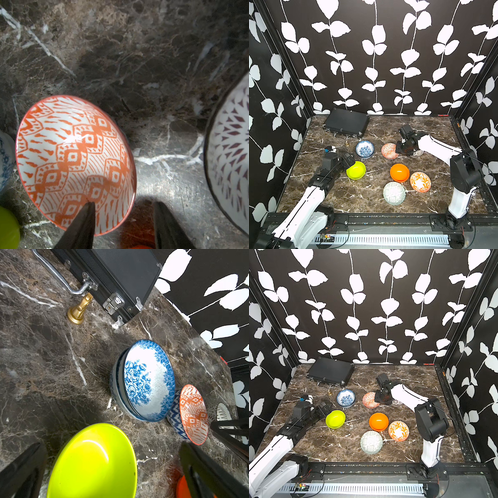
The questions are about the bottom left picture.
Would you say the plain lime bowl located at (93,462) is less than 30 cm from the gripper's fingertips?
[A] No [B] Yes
[B] Yes
